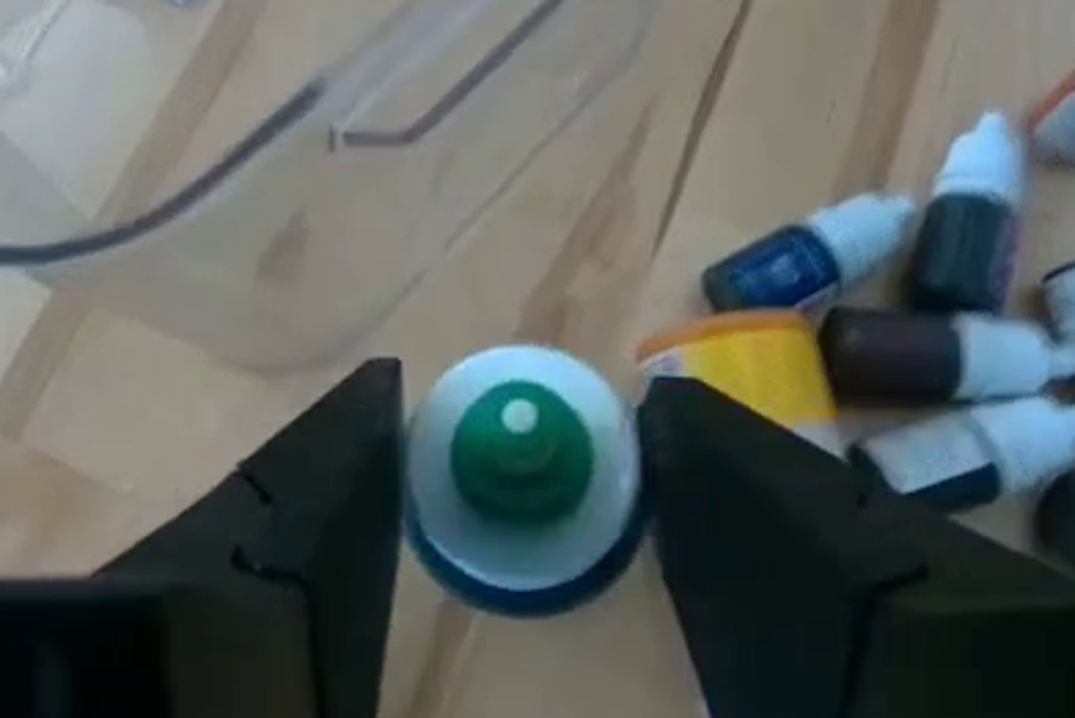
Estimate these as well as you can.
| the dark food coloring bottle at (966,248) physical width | 1.8 centimeters. |
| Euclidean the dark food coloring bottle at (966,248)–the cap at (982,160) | 2.2 centimeters. |
